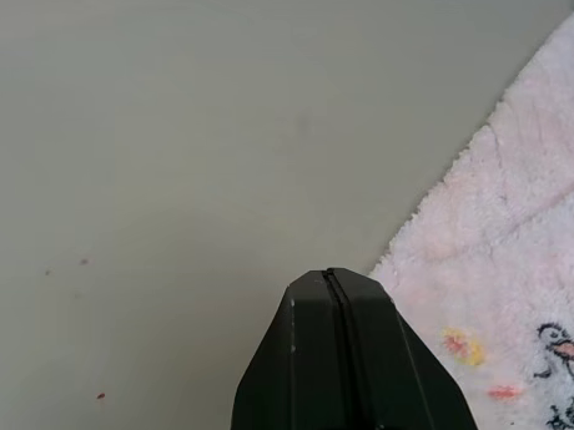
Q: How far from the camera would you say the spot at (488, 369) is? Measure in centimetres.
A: 14.0 cm
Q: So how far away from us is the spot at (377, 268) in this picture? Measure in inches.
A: 6.3 in
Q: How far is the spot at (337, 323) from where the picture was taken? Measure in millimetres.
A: 71 mm
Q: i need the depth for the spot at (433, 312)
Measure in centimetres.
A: 15.2 cm
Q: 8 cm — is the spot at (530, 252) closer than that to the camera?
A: no
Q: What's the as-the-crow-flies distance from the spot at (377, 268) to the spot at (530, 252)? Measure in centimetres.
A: 5.8 cm
